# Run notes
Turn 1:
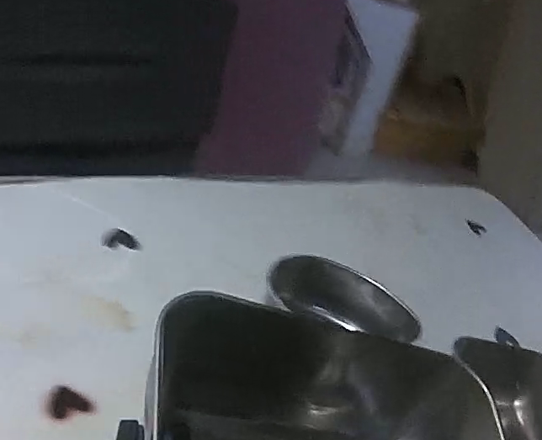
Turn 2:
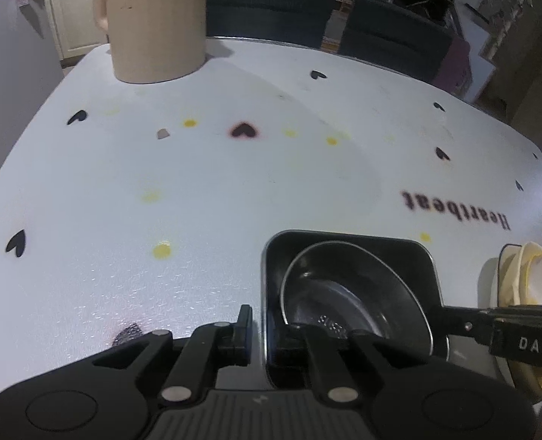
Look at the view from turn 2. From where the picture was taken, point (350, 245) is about 0.18 m away.
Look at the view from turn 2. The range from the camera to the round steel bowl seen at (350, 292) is 0.19 m.
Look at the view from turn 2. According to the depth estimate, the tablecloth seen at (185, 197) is 0.23 m from the camera.
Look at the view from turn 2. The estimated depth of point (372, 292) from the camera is 0.18 m.
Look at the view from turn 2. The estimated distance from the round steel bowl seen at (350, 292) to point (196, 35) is 0.35 m.
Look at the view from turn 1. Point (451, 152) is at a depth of 2.80 m.
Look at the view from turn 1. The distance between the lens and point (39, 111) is 0.80 m.
